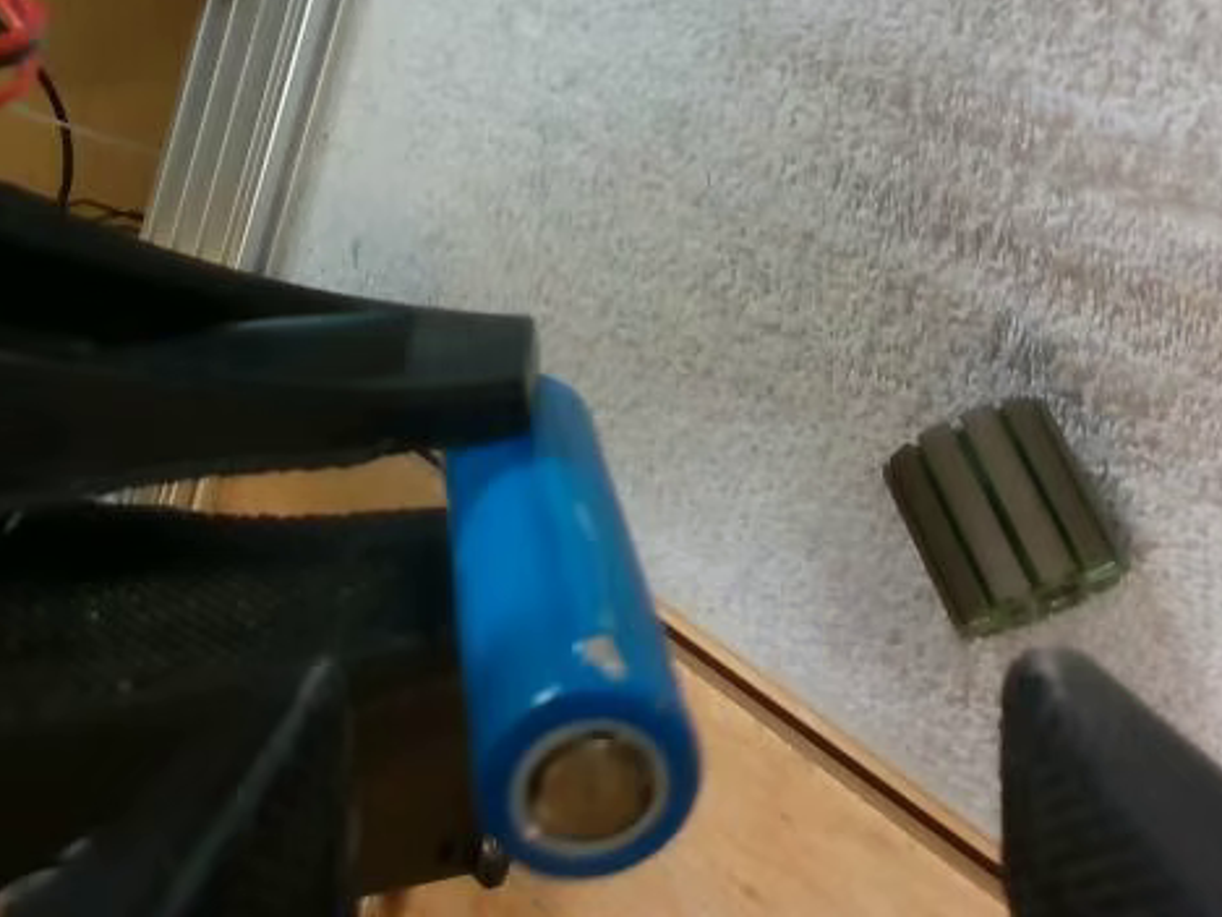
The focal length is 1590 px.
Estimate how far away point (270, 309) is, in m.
0.185
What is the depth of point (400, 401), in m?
0.163
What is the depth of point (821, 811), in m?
0.406
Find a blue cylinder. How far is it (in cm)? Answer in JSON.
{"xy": [580, 735], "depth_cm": 12.4}
